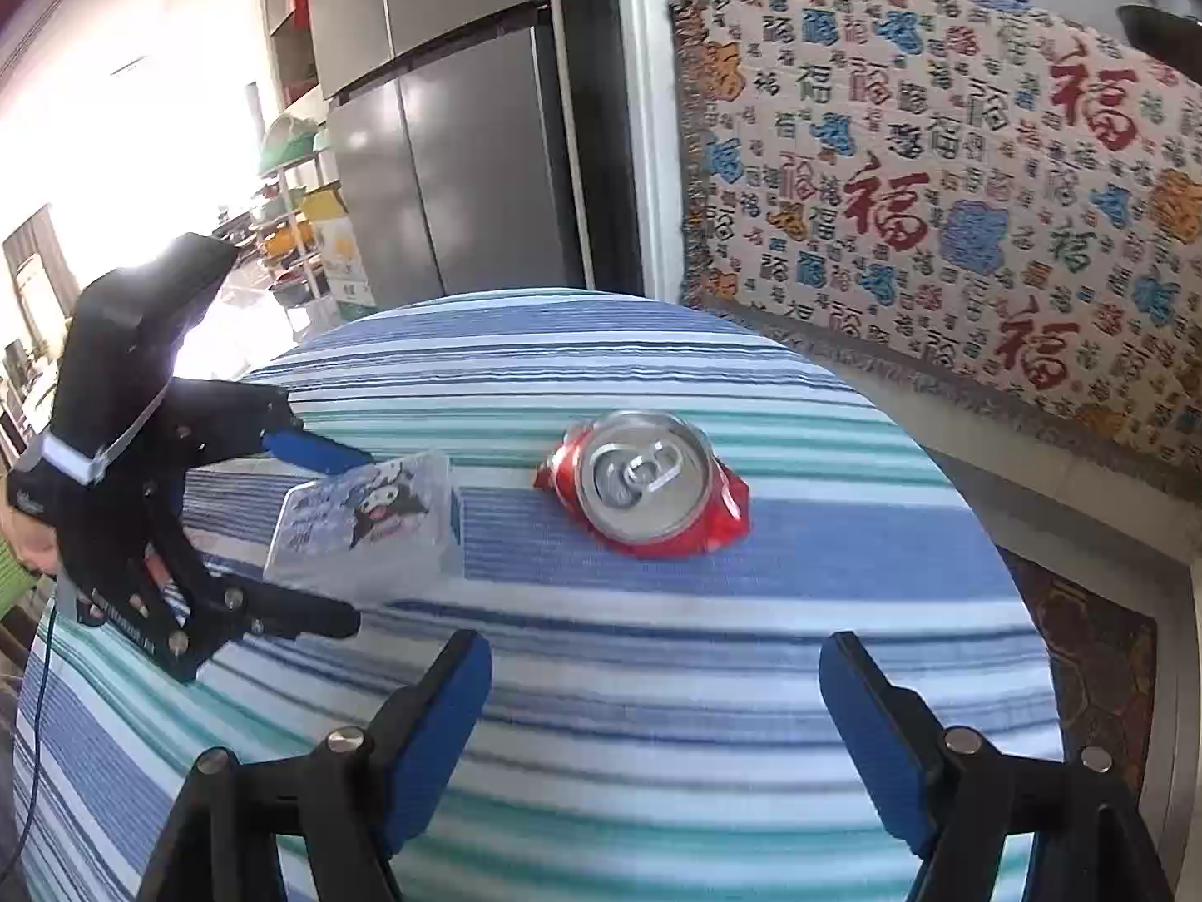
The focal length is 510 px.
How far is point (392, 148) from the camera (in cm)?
84.6
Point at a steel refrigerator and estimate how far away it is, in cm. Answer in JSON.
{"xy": [447, 128], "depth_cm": 73.5}
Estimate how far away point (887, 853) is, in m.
0.124
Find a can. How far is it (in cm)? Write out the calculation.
Location: (650, 482)
Opposite edges: (572, 429), (731, 543)
Size in the image = sqrt((731 - 572)^2 + (543 - 429)^2) = 196 px
Real size: about 8.4 cm
Depth = focal length * real size / size in the image = 510 * 8.4 / 196 = 21.9 cm
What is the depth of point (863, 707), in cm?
8.9
